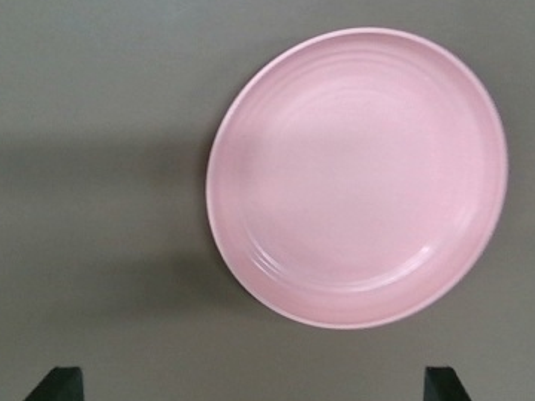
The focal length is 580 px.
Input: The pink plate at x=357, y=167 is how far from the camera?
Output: 38.3 cm
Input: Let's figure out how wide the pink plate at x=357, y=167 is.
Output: 19.9 cm
